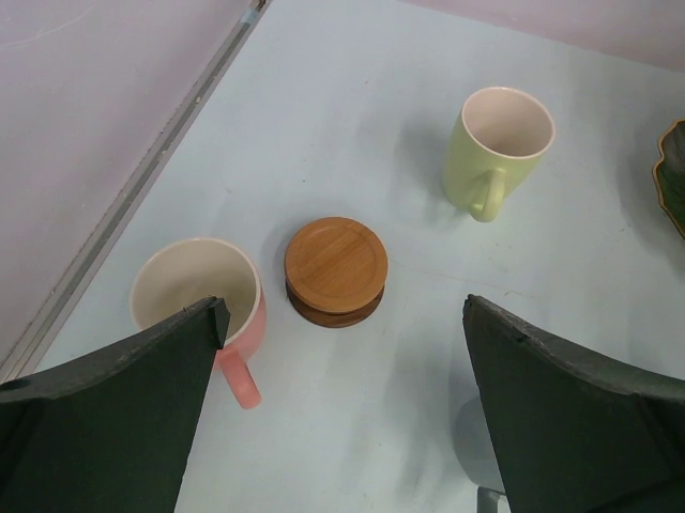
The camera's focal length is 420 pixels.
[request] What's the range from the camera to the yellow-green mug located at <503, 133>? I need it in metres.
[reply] 0.399 metres.
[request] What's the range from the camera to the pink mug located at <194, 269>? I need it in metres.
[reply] 0.305 metres.
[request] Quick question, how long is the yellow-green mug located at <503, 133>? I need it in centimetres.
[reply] 11.6 centimetres.
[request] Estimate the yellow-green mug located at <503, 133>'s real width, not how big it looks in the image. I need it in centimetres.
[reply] 7.4 centimetres.
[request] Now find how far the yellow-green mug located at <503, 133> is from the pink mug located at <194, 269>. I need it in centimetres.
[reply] 30.7 centimetres.
